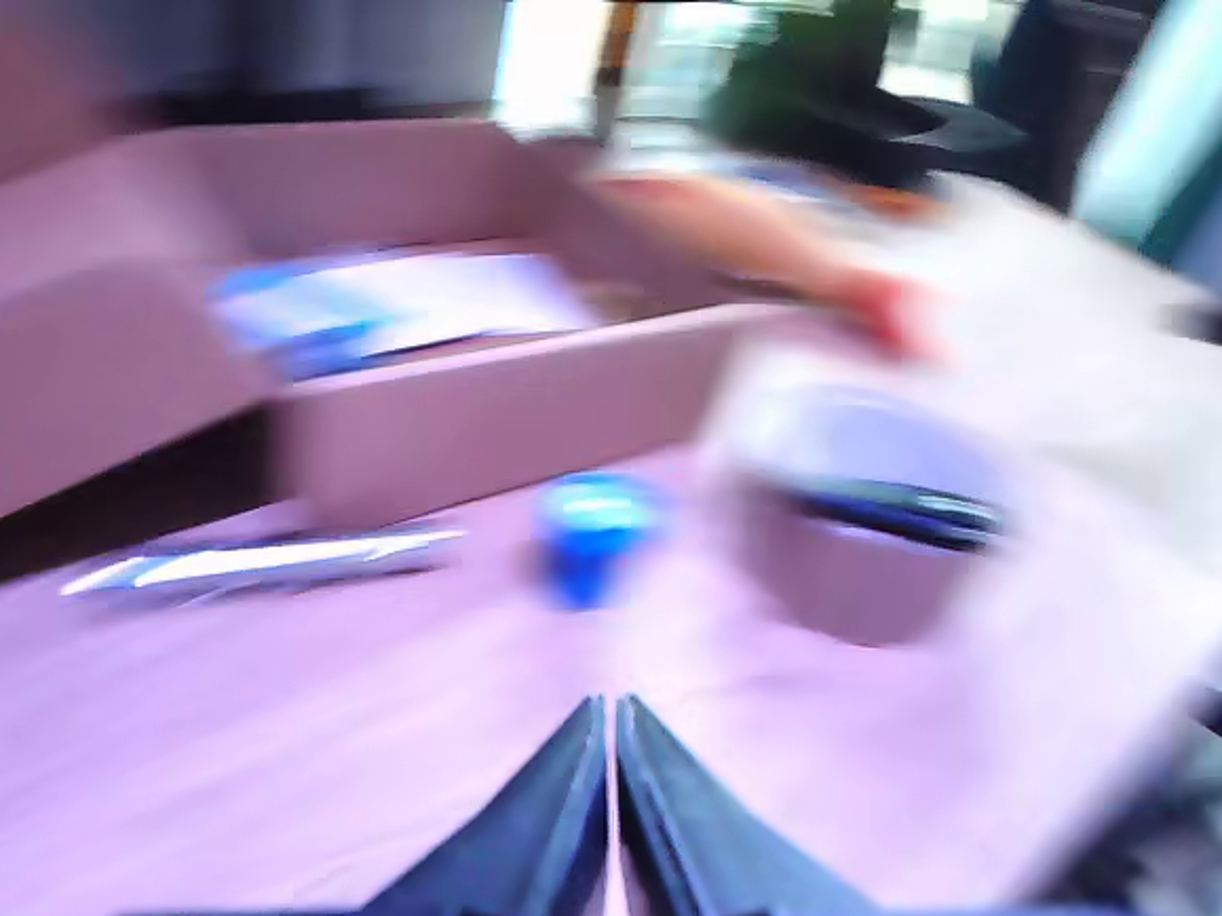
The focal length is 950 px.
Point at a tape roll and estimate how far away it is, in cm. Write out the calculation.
Position in the image: (860, 518)
Edge pixels: (786, 488), (999, 531)
Apparent size = √((999 − 786)² + (531 − 488)²) = 217 px
Real size ≈ 7.6 cm
Depth = focal length × real size ÷ apparent size = 950 × 7.6 ÷ 217 = 33.3 cm
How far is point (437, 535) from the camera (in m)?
0.335
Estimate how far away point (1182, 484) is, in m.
0.488
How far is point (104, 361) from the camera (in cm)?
26.0
